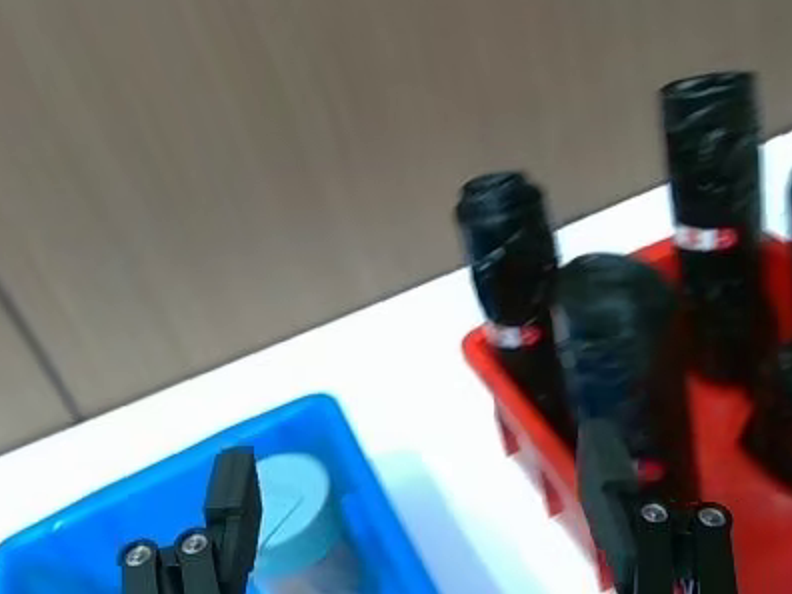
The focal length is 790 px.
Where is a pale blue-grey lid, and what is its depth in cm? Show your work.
Pixel: (299, 533)
Endpoints: (298, 455), (298, 569)
Span in the image = 569 − 455 = 114 px
True span ≈ 4.6 cm
Depth = focal length × true span ÷ span in the image = 790 × 4.6 ÷ 114 = 31.9 cm
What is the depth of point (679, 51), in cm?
58.3
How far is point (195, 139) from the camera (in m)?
0.50
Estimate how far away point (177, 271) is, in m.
0.53
